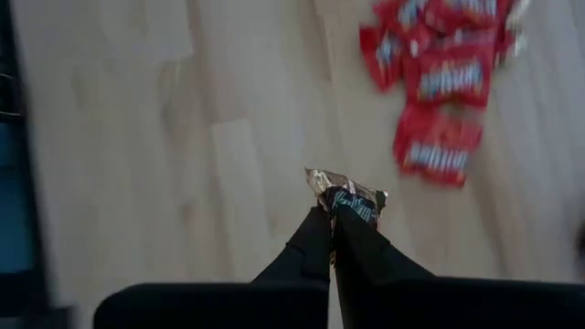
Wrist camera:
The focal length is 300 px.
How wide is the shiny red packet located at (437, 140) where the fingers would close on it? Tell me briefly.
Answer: About 7.1 centimetres.
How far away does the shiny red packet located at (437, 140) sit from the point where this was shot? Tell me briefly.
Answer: About 28.8 centimetres from the camera.
